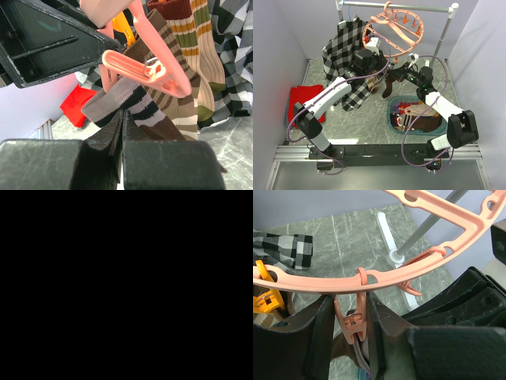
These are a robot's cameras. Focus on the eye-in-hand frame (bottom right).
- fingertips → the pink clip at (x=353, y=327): 28 millimeters.
